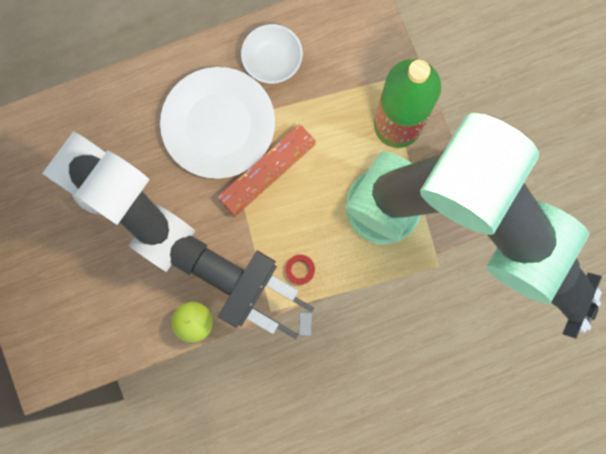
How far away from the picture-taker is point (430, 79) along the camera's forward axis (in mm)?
1355

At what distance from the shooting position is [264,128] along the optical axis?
1613 mm

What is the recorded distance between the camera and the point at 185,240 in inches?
57.54

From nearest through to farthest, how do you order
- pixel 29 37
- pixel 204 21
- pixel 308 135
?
pixel 308 135
pixel 29 37
pixel 204 21

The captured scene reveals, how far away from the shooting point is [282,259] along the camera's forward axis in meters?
1.593

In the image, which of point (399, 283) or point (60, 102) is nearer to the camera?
point (60, 102)

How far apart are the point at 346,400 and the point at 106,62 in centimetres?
106.8

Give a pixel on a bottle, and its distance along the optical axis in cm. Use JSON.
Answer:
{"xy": [406, 102], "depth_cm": 137.6}

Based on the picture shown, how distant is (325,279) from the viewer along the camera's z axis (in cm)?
158.8

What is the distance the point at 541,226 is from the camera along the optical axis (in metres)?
1.171

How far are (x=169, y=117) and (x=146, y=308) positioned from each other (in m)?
0.344

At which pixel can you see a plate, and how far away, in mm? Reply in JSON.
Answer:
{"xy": [217, 122], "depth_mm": 1626}

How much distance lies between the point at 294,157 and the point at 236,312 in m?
0.301

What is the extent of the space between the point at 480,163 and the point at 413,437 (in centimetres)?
147.3

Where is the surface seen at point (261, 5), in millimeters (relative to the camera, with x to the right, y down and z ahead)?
(-93, -504, 2038)

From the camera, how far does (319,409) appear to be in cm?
238.8

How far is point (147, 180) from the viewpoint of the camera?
4.422 ft

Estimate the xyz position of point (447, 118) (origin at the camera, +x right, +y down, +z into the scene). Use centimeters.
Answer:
(40.2, -30.2, 250.4)

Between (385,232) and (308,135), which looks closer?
(385,232)
